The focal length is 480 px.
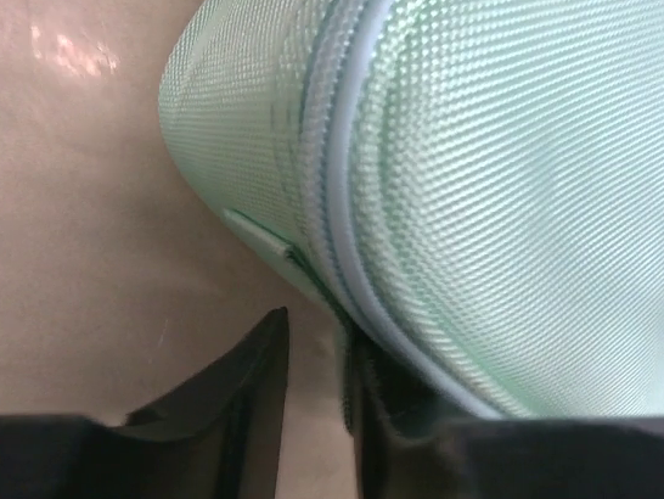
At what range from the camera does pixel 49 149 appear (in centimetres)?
12.1

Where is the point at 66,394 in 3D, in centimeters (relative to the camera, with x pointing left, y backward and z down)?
(7.7, -13.8, 4.2)

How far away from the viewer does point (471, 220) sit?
83 millimetres

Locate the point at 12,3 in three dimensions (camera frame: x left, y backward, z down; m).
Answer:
(0.074, -0.110, -0.057)

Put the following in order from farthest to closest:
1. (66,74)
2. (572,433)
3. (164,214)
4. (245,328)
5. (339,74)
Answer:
(245,328)
(164,214)
(66,74)
(339,74)
(572,433)

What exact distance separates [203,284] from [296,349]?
0.047 metres

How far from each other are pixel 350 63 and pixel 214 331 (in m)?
0.113

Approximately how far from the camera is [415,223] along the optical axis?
0.261ft

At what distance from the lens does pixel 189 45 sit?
121mm

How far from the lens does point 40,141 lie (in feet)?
0.394

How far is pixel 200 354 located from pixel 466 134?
0.117 metres

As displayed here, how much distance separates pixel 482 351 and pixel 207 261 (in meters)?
0.093

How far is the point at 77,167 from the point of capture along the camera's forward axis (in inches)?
4.95

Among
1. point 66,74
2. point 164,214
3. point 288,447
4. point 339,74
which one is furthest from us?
point 288,447

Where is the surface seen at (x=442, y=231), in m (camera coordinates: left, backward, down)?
(-0.019, -0.081, -0.003)

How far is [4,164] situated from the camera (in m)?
0.117

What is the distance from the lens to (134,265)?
0.140 metres

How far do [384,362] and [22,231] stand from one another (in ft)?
0.321

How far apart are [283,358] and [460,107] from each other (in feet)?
0.307

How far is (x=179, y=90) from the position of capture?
0.391 feet

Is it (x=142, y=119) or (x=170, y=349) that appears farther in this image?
(x=170, y=349)

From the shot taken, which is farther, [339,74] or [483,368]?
[483,368]

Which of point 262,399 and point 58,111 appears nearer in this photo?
point 262,399
